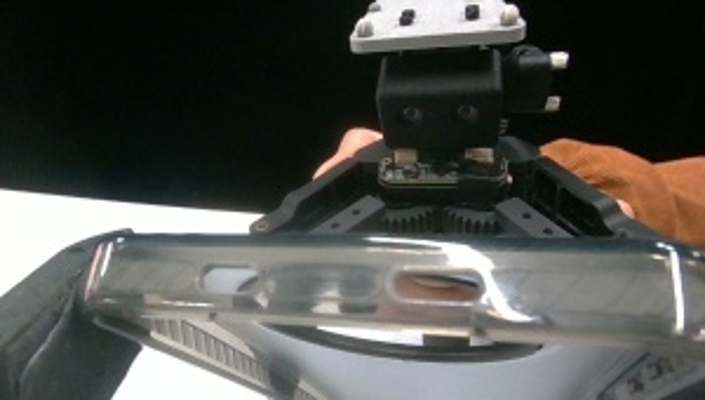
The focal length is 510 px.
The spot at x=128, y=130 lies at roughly 1.207 m from the camera.
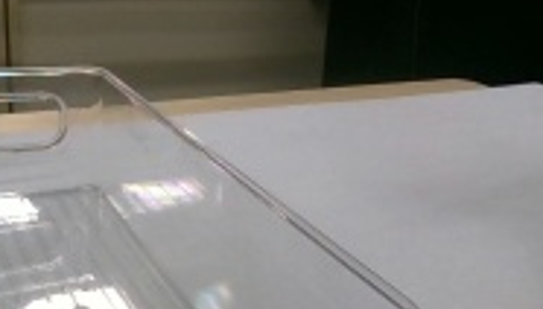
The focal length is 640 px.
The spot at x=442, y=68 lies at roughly 1.752 m from the camera.
